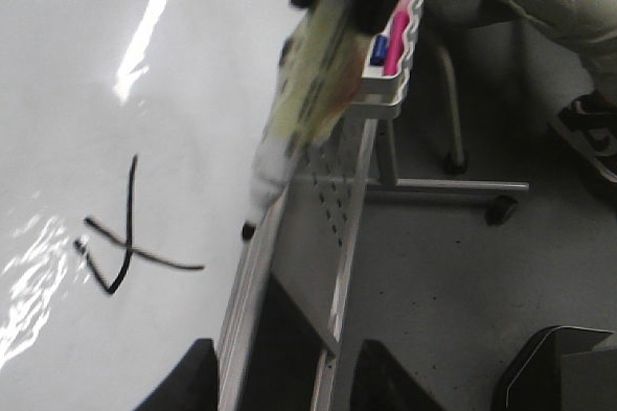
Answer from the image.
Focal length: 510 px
the whiteboard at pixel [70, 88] offset from the fingertips along pointing direction (inches) = 7.2
lateral gap from the fingertips to the whiteboard (inches; count right as positive) = -4.3
